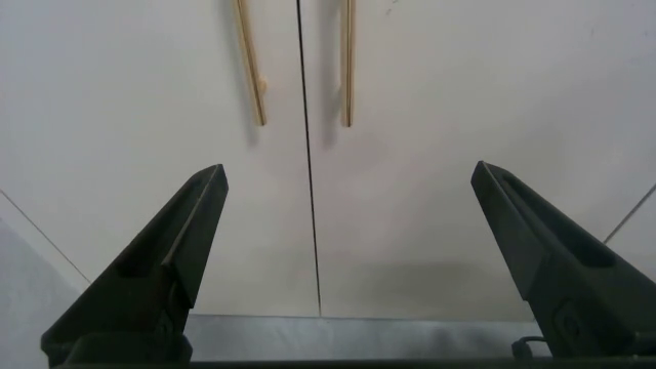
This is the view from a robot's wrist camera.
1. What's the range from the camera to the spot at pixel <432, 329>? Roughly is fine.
Depth: 73 cm.
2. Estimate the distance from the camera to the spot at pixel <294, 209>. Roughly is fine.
The camera is 39 cm from the spot at pixel <294, 209>.
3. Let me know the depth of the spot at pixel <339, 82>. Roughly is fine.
It's about 28 cm away.
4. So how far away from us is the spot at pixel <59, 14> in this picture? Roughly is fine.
Maybe 24 cm.
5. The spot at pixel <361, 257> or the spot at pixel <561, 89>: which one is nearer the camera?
Pretty sure it's the spot at pixel <561, 89>.
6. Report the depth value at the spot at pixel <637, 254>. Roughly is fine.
Around 47 cm.
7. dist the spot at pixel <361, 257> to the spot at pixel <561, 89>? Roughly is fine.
30 cm
